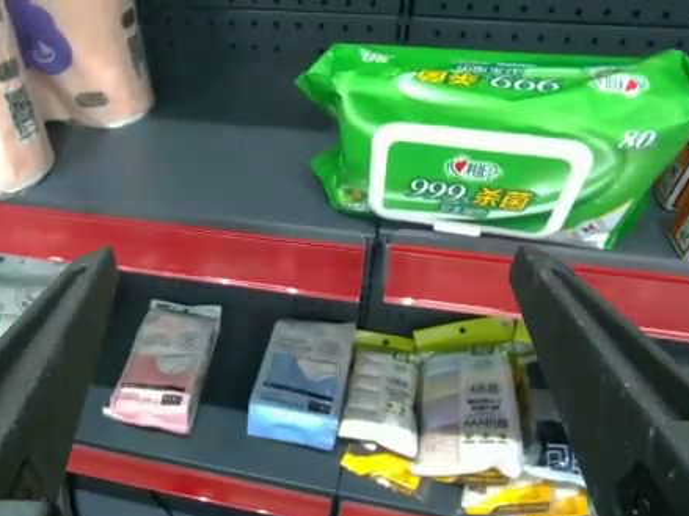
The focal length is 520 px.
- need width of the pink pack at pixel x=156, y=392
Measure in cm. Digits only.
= 11.7
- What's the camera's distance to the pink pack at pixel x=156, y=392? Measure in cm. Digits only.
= 71.8
